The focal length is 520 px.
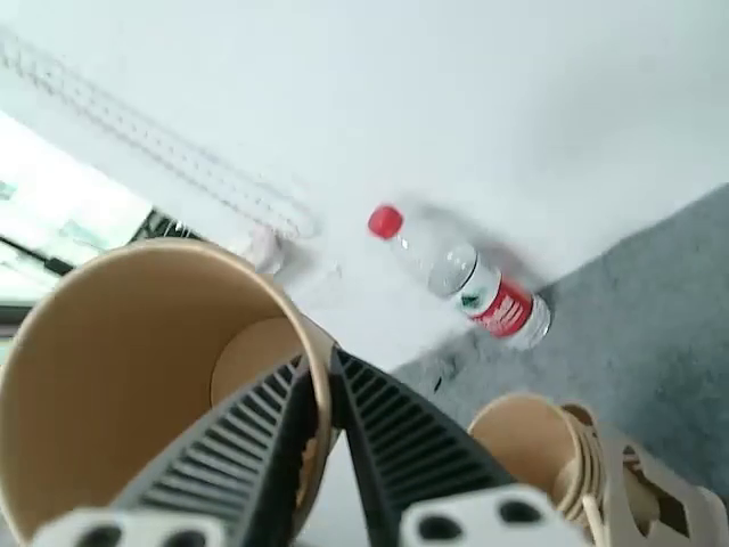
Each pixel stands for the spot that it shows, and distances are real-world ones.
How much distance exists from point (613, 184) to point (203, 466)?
462 millimetres

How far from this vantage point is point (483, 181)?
0.481m

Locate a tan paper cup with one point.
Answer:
(138,389)

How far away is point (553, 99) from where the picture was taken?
42.2cm

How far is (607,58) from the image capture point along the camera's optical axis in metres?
0.396

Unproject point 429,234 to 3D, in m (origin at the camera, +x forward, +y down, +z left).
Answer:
(0.523, -0.034, -0.078)

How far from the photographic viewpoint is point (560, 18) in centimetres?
38.5

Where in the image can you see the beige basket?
(655, 501)

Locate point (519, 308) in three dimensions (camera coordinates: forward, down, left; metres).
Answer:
(0.545, 0.042, -0.176)

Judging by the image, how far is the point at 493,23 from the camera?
0.393 metres

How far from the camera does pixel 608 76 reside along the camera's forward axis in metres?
0.404

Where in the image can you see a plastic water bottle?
(478, 291)

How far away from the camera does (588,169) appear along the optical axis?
17.87 inches

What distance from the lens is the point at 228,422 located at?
9.8cm

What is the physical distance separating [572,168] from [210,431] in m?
0.438
